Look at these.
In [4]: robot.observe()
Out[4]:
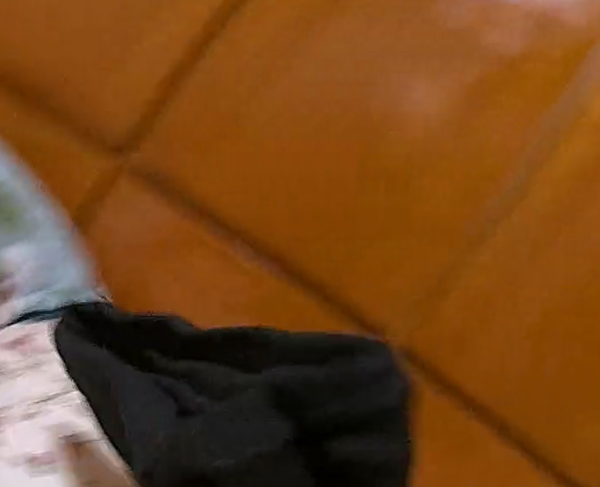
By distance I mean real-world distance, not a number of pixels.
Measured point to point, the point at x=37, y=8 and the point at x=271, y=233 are 45.7 cm apart.
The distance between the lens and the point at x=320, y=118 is 58.2 cm.
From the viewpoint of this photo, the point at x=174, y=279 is 60.0 cm away.
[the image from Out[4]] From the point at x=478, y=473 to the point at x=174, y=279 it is 44.7 cm.
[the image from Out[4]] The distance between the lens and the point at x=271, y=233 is 59.1 cm.
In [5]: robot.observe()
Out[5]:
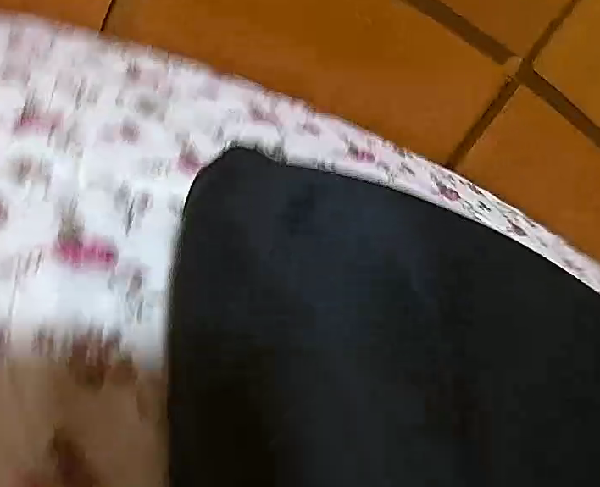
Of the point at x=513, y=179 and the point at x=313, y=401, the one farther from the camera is the point at x=513, y=179.
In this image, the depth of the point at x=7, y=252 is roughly 17.1 cm.
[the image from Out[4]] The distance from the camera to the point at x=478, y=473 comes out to 58.4 cm.
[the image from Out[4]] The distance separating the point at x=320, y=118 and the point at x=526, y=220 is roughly 26.1 cm.
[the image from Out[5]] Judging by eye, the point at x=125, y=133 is 28.2 cm from the camera.
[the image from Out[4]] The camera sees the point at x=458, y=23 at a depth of 56.3 cm.
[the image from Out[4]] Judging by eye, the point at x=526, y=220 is 56.8 cm from the camera.
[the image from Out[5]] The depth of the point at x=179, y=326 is 16.8 cm.
